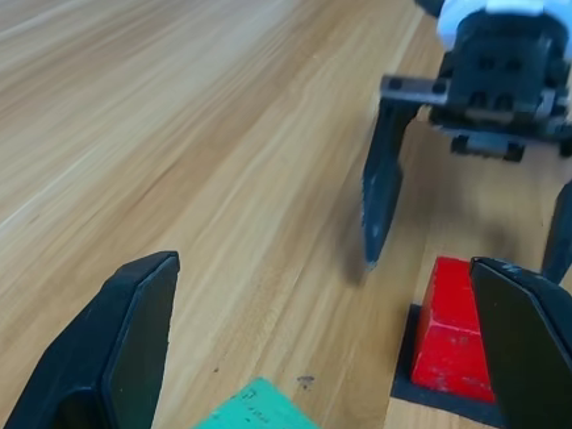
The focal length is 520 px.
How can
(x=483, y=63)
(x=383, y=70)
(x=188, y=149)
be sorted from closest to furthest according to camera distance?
(x=483, y=63), (x=188, y=149), (x=383, y=70)

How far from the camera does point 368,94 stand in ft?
1.46

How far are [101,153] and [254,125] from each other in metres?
0.11

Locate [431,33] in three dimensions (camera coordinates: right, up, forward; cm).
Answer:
(15.5, 19.2, 56.6)

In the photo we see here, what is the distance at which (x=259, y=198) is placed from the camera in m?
0.32

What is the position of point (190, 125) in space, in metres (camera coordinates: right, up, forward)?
(-0.071, 0.065, 0.393)

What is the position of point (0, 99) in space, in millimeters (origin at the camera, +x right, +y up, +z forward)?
(-228, 91, 422)

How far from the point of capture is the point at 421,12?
0.62 metres

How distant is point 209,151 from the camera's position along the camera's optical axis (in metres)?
0.36

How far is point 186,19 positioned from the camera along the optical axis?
58.9 cm

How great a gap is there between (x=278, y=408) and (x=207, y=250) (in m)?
0.13

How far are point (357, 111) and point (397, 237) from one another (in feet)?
0.51

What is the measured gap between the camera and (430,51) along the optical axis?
52.4 centimetres

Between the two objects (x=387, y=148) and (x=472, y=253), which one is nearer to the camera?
(x=387, y=148)

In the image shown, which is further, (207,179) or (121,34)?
(121,34)

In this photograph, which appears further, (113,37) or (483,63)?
(113,37)

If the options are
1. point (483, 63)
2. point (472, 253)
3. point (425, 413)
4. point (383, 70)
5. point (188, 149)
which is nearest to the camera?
point (425, 413)

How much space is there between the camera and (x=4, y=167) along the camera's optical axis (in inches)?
13.47

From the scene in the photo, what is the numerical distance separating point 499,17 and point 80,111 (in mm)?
306

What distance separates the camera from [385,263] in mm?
275

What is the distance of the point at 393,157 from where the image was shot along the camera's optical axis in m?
0.25

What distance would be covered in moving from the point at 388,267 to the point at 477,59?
0.11 meters

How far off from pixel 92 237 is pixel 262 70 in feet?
0.83
